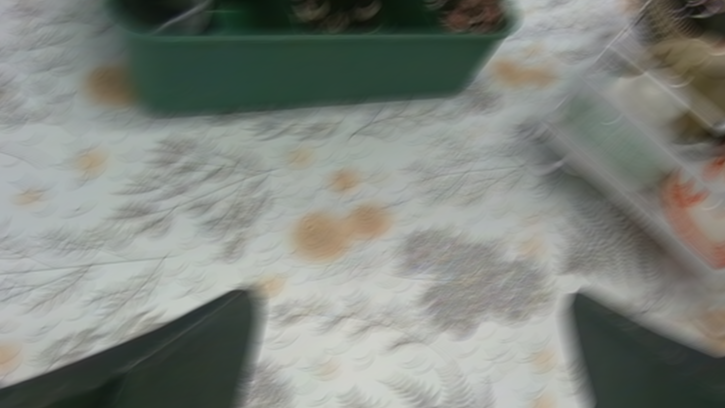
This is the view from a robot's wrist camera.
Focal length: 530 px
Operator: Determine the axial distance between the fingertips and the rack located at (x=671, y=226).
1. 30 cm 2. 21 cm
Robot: 2
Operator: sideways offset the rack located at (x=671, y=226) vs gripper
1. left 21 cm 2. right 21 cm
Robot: 2
